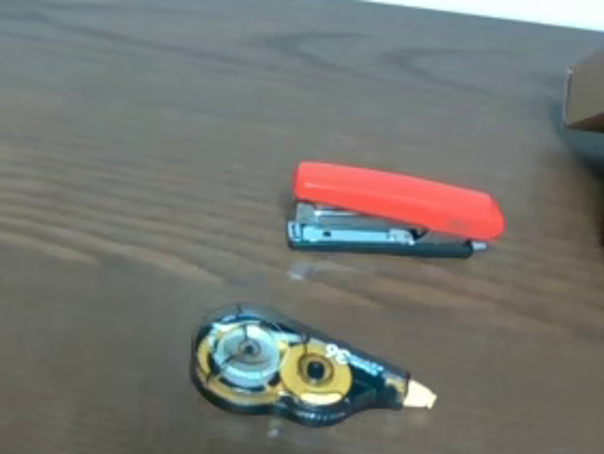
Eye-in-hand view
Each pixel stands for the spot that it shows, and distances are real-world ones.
A straight line from the spot at pixel [308, 121] to the spot at pixel [321, 399] would be 22 centimeters long.
In the comparison between the spot at pixel [181, 261] and the spot at pixel [512, 97], the closer to the camera is the spot at pixel [181, 261].
The direct distance between the spot at pixel [512, 97] and the spot at pixel [351, 9] works out to 16 centimeters.
Relative to the camera, the spot at pixel [321, 399] sits at a depth of 27 centimeters.
The distance of the spot at pixel [151, 164] from the spot at pixel [181, 261] is about 8 centimeters.
The spot at pixel [213, 108] lies at roughly 44 centimeters from the camera.
